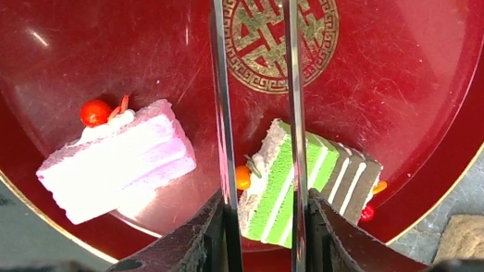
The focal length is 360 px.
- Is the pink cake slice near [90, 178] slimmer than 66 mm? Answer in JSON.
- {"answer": true}
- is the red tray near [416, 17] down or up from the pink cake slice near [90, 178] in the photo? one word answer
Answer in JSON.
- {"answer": "up"}
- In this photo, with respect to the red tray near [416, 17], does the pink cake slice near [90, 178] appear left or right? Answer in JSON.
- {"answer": "left"}
